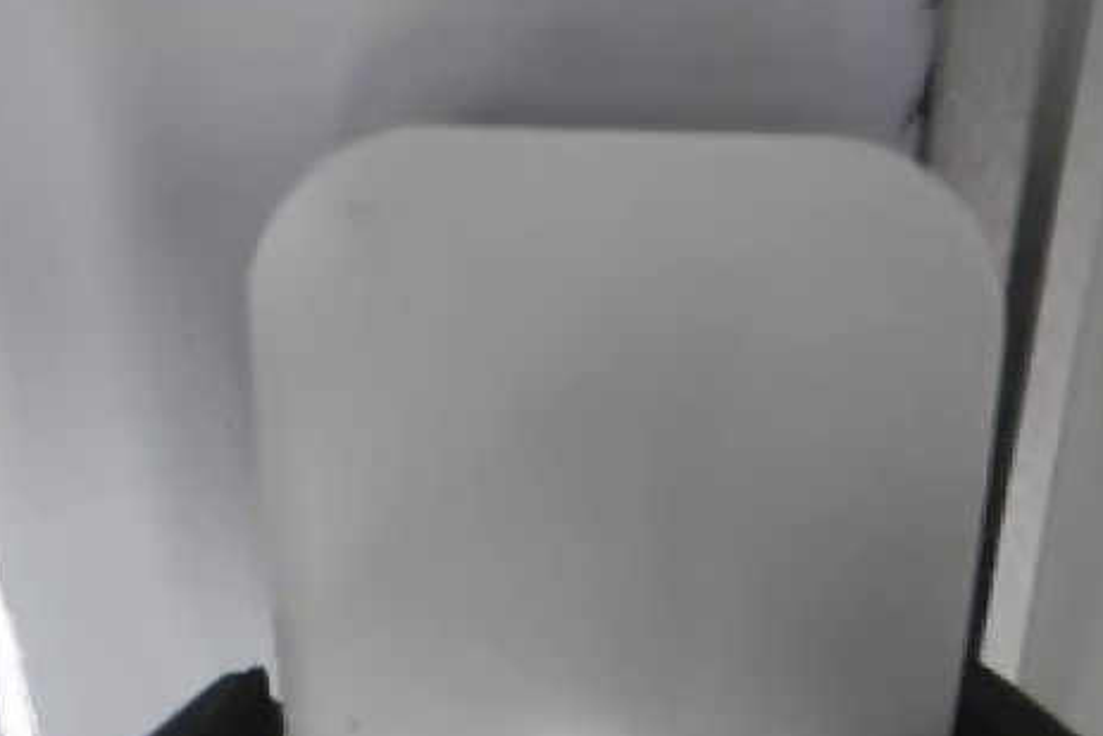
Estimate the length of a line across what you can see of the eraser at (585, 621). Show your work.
True size ~ 6.2 cm
Edges: (275, 621), (966, 621)
Size in pixels = 966 - 275 = 691 px
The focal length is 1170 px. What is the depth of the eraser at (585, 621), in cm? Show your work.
Depth = focal length * true size / size in pixels = 1170 * 6.2 / 691 = 10.5 cm
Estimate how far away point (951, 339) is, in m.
0.096
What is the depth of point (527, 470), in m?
0.098
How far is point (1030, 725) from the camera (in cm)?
10.1
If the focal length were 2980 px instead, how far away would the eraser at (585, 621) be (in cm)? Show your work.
Depth = focal length * true size / size in pixels = 2980 * 6.2 / 691 = 26.7 cm
